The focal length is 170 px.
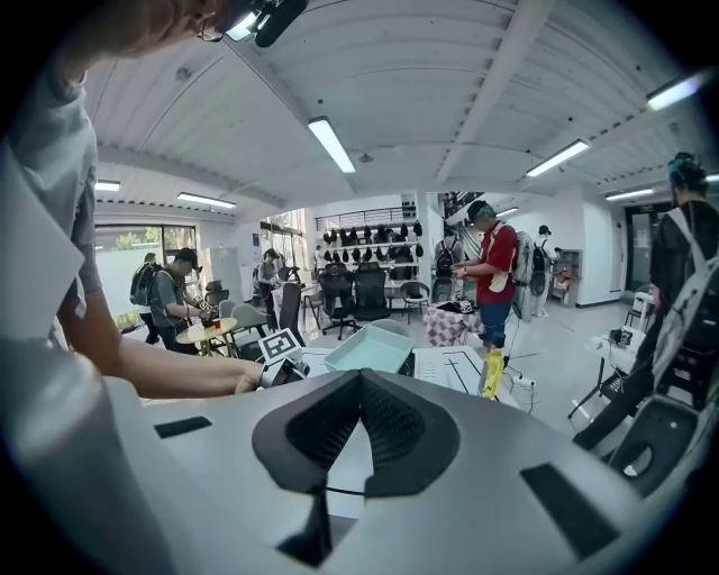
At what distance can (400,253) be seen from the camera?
3.318 meters

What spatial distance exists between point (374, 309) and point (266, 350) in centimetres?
233.8

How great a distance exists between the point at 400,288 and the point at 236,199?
4223mm

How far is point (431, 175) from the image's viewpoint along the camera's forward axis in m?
3.145

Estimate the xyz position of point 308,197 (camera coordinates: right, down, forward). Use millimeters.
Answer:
(-1305, -2251, 3890)

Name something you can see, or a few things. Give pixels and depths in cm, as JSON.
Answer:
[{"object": "pan", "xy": [370, 349], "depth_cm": 47.7}]

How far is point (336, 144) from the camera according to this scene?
63.31 inches

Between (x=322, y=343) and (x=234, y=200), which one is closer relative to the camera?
(x=322, y=343)

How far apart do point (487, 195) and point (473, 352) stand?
20.176 feet

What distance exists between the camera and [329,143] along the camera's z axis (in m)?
1.570

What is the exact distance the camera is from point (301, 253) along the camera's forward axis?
541.3cm

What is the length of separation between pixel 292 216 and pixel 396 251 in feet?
12.128

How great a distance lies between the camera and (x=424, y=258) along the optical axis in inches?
135.95

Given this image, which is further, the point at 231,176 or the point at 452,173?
the point at 452,173

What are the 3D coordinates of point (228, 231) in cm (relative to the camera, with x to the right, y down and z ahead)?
(-393.7, -163.6, 421.3)

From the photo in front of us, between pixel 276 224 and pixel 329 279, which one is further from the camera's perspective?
pixel 276 224

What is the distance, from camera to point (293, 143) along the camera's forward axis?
6.118 feet

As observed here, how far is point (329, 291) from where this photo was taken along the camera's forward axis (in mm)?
2514
